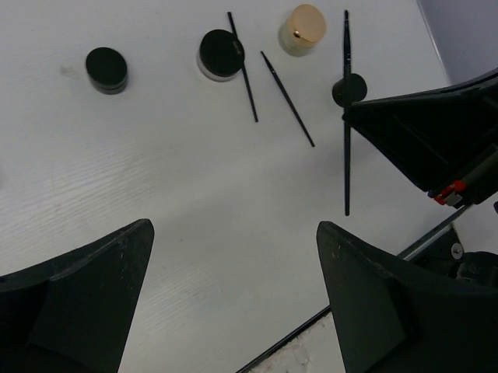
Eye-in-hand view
Question: If you edit the photo so the big jar at [222, 53] and the small jar at [106, 70] trade places, would the small jar at [106, 70] then be on the left or right of the big jar at [222, 53]?
Answer: Right.

Question: Of the gripper's right or left sides in the wrist camera view, which one has the small jar at [106, 70]?
Answer: Left.

Question: Going left to right through the image, is the big jar at [222, 53] the first of the big jar at [222, 53] and the tan compact you would count?
Answer: Yes.

